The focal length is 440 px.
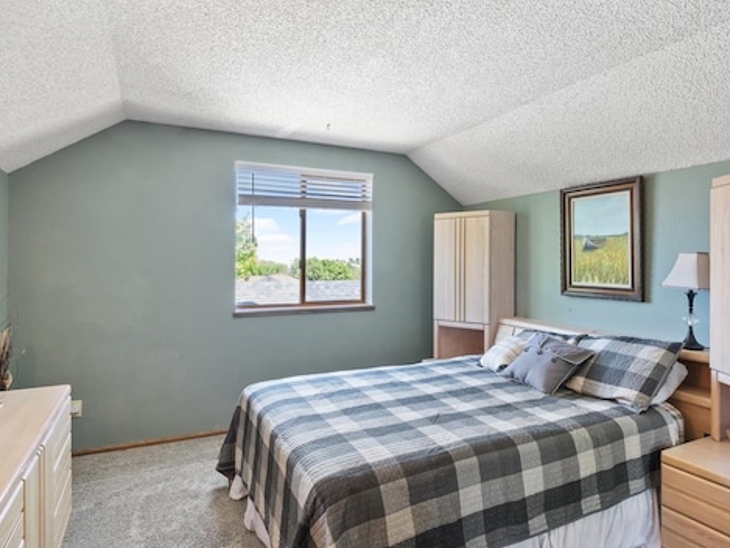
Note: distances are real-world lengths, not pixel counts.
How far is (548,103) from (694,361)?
5.93 feet

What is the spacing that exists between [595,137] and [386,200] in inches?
78.2

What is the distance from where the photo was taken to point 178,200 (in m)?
3.60

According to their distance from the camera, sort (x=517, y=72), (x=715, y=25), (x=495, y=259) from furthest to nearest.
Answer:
(x=495, y=259), (x=517, y=72), (x=715, y=25)

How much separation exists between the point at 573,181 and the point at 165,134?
129 inches

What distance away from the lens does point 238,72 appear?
8.12 feet

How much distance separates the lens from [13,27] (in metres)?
1.60

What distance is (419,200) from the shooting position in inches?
176

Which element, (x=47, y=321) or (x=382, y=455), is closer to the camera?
(x=382, y=455)

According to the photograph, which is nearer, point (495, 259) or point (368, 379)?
point (368, 379)

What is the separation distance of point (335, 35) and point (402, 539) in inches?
84.8

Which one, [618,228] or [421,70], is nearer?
[421,70]

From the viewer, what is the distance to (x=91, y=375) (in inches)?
134

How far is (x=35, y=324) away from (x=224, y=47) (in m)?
2.47

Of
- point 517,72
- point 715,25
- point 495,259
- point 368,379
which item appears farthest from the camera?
point 495,259

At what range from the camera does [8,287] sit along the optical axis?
3207 mm

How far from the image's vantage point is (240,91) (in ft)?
9.07

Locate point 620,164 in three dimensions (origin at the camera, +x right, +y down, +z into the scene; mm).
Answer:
(1814, -779, 3004)

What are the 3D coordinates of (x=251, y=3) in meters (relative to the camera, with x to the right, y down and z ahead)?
(-0.45, -1.09, 1.78)

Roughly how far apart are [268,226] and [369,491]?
276 centimetres

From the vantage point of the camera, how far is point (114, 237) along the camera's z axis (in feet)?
11.3

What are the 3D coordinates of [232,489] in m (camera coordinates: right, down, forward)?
(-0.78, 1.28, 2.72)

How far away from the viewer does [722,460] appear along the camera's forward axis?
202 cm
